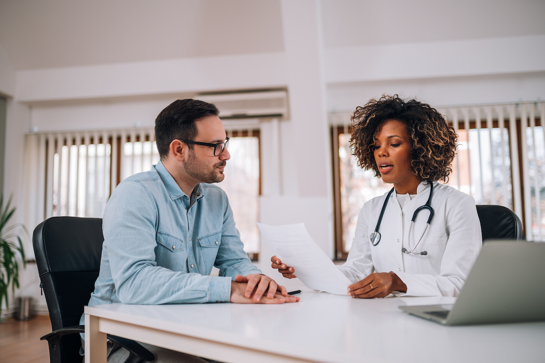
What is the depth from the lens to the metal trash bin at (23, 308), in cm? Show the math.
Edges: (23, 296), (23, 320)
Physical size across the view: about 27.8 cm
Apparent size = 320 - 296 = 24 px
Focal length: about 370 px
Distance = focal length * physical size / apparent size = 370 * 27.8 / 24 = 428.6 cm
